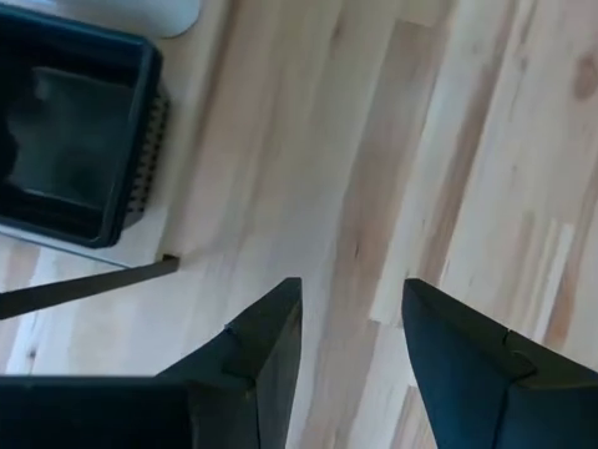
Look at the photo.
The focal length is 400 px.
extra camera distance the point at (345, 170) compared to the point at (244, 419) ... 26 centimetres
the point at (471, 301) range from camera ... 30 centimetres
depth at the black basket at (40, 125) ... 29 centimetres
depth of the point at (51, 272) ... 33 centimetres
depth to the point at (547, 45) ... 30 centimetres
